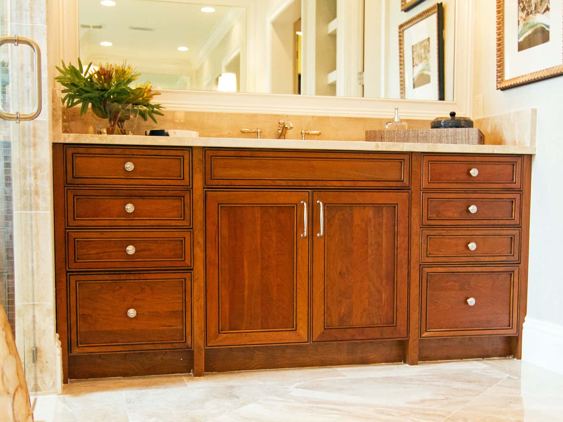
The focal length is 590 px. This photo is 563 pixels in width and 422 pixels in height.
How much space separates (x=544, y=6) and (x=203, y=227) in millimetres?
1635

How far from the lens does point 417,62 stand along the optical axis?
9.61 feet

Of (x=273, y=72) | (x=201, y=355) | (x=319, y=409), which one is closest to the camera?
(x=319, y=409)

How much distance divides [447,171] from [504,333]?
2.38 ft

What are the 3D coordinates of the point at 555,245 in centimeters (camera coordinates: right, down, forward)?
(110, 14, 239)

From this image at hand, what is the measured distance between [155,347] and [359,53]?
1.65 meters

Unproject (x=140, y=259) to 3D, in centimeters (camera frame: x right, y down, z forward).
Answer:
(-51, 18, 213)

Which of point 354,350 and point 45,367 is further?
point 354,350

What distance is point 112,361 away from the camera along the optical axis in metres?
2.19

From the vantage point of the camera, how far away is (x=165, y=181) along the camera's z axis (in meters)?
2.14

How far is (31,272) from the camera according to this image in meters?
1.96

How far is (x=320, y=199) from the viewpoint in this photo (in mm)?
2285

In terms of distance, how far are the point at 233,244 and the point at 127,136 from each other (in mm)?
551

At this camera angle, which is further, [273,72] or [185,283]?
[273,72]

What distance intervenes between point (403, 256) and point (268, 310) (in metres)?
0.58

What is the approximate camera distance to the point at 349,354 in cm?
241

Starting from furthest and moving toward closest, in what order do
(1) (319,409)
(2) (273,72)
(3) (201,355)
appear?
1. (2) (273,72)
2. (3) (201,355)
3. (1) (319,409)

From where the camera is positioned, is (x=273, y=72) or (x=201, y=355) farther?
(x=273, y=72)

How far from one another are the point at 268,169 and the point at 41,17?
93cm

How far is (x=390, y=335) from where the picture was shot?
7.80 feet

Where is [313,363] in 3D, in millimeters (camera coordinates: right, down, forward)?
(127, 610, 2367)

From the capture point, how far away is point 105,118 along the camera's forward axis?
91.9 inches

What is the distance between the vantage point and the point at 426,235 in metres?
2.40
